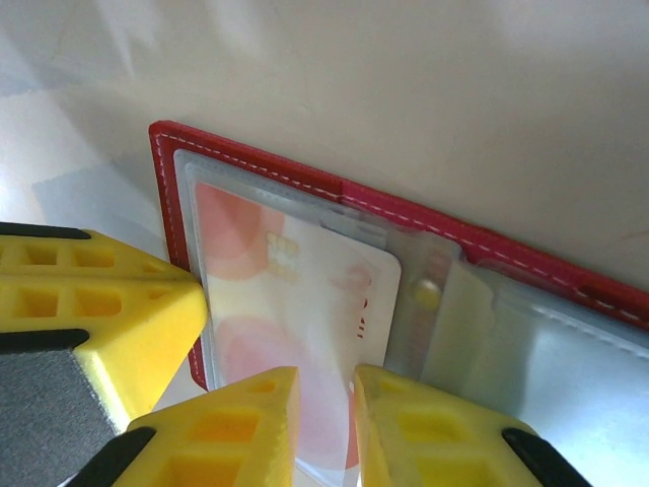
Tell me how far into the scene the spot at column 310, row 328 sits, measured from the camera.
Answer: ~10 cm
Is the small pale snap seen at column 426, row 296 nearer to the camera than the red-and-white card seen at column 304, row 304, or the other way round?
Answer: The small pale snap
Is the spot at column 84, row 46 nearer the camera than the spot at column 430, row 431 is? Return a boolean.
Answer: False
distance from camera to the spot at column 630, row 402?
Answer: ~6 cm
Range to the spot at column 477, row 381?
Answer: ~7 cm
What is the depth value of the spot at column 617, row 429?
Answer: ~6 cm
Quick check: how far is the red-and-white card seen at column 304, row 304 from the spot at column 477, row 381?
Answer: ~4 cm
